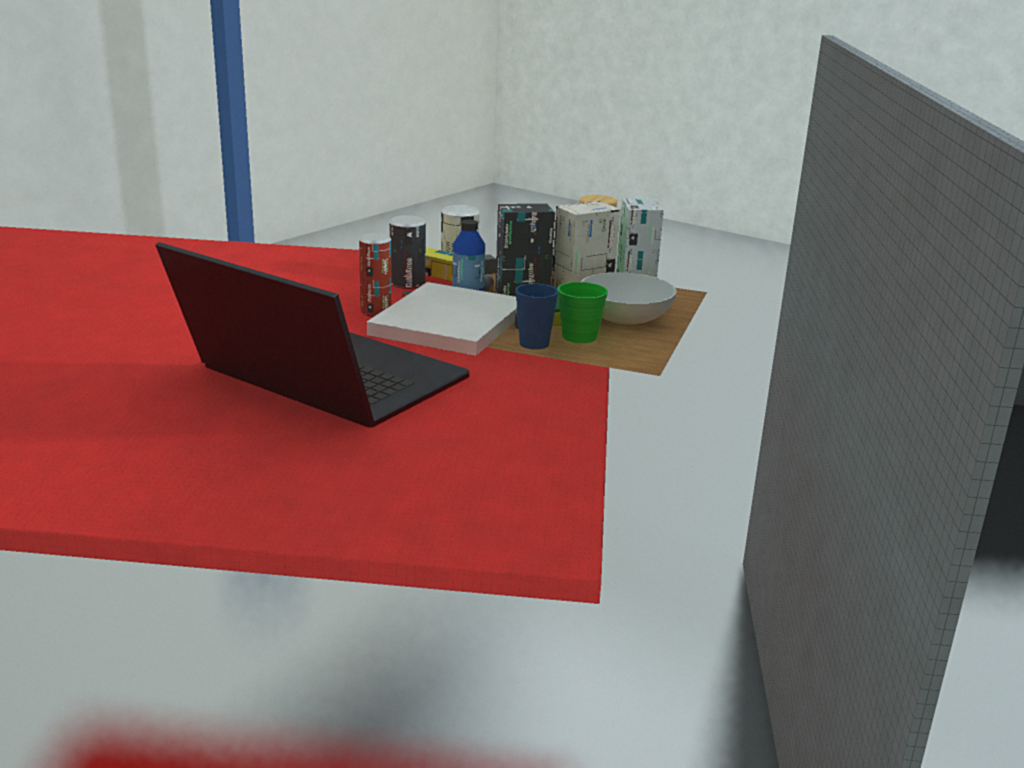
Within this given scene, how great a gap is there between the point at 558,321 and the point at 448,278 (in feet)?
0.967

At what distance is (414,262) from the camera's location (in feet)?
6.240

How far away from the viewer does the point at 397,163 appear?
4.969 meters

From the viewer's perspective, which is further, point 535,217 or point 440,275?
point 440,275

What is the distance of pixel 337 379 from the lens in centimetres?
137.3

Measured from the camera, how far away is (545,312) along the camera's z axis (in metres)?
1.646

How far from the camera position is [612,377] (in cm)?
328.9

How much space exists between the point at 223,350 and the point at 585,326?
565 mm

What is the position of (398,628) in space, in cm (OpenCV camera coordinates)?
(-22.6, 48.7, 209.7)

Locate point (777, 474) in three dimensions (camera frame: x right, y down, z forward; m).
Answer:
(0.507, 0.173, 2.008)

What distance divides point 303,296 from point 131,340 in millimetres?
485

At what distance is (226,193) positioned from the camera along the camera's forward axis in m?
3.377

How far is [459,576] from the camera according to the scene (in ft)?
3.644

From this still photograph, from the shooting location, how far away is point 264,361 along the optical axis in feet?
4.768

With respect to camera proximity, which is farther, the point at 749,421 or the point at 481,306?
the point at 749,421

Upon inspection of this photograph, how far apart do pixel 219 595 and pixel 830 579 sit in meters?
1.259

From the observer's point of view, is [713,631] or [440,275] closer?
[440,275]
